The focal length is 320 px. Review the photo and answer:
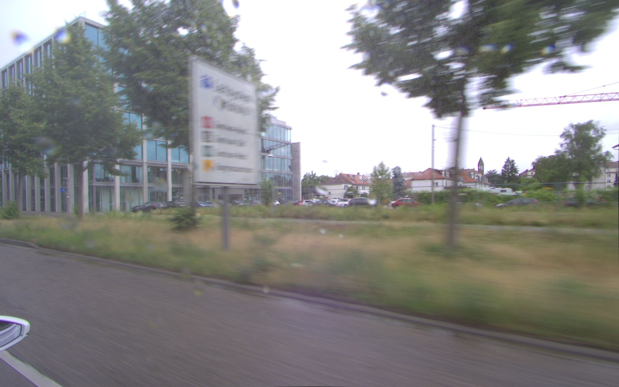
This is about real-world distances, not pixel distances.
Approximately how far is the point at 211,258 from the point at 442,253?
5546 millimetres

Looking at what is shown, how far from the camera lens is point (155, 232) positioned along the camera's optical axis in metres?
12.6

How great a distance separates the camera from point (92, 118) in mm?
16617

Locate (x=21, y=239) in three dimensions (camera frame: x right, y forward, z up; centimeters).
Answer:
(-1053, 1157, -140)

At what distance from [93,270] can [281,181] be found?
6637 centimetres

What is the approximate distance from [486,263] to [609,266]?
2.83 metres

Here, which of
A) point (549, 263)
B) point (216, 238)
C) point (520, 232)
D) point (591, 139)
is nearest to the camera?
point (549, 263)

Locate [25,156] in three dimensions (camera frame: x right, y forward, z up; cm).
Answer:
(-2034, 2268, 293)

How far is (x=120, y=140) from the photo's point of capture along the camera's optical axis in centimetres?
1987

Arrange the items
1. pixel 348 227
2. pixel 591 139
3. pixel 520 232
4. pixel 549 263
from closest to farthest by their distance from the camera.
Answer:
pixel 549 263 → pixel 520 232 → pixel 348 227 → pixel 591 139

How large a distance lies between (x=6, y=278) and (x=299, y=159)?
72.9m

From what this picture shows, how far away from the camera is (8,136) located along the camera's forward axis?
2229 centimetres

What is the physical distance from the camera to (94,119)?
1719 centimetres

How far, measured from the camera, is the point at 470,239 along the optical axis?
970cm

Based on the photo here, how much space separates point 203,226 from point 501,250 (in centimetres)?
1153

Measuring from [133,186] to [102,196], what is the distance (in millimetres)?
5735

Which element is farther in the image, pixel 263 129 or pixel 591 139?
pixel 591 139

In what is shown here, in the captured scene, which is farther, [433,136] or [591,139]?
[591,139]

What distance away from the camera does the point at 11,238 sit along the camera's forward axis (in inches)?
469

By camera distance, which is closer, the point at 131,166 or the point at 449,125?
the point at 449,125

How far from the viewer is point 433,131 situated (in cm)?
3302

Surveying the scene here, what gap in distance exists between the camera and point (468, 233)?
10947 millimetres

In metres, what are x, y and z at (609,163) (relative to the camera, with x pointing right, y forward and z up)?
(41.64, 44.01, 4.86)
